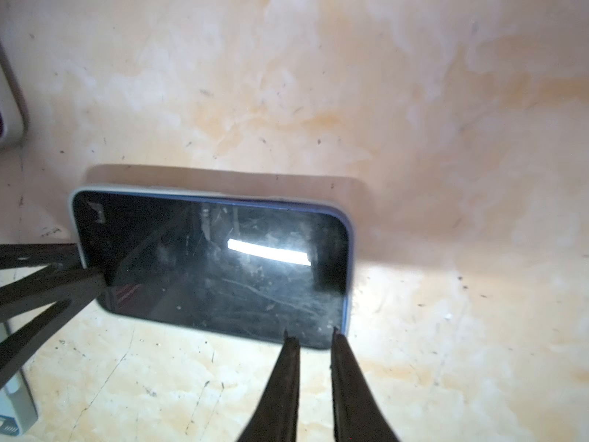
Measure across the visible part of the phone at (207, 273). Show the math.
Actual span ≈ 7.4 cm
Edge pixels: (202, 329), (215, 194)
Apparent span = √((215 − 202)² + (329 − 194)²) = 136 px
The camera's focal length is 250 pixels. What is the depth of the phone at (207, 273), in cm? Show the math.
Depth = focal length × actual span ÷ apparent span = 250 × 7.4 ÷ 136 = 13.6 cm
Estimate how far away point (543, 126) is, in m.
0.102
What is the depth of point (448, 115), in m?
0.106
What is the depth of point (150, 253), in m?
0.130
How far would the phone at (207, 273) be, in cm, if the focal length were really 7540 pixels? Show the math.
Depth = focal length × actual span ÷ apparent span = 7540 × 7.4 ÷ 136 = 410.3 cm
